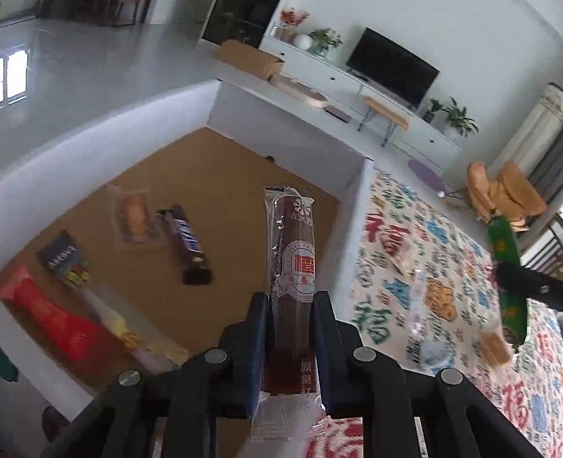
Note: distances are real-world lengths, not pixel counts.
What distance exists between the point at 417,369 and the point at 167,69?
2538 millimetres

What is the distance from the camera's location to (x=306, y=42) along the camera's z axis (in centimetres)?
250.0

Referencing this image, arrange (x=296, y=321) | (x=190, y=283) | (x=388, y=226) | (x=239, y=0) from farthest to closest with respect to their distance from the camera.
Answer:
(x=239, y=0)
(x=388, y=226)
(x=190, y=283)
(x=296, y=321)

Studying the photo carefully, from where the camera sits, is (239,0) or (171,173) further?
(239,0)

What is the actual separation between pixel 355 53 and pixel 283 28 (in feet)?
2.71

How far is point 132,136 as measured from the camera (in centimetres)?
30.7

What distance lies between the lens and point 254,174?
0.45 metres

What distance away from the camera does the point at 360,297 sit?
0.37m

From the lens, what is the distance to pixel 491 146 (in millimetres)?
2331

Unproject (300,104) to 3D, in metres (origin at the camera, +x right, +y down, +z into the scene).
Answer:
(0.172, -1.130, 2.419)

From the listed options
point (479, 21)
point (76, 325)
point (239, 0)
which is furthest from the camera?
point (239, 0)

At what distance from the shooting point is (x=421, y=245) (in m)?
0.53

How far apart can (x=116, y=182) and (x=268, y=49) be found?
114.63 inches

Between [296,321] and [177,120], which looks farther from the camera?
[177,120]

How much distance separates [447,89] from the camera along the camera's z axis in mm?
2271

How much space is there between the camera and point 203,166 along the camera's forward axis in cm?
41.6

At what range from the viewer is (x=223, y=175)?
42.0 cm

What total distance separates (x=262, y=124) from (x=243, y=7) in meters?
3.00

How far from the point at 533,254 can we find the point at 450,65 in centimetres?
197.7

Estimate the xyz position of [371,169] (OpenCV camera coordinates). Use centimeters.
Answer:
(13.8, -9.1, 41.7)

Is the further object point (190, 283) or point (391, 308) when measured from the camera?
point (391, 308)

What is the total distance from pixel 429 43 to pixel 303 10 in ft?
4.38

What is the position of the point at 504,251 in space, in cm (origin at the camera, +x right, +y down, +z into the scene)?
(16.8, 1.7, 16.8)
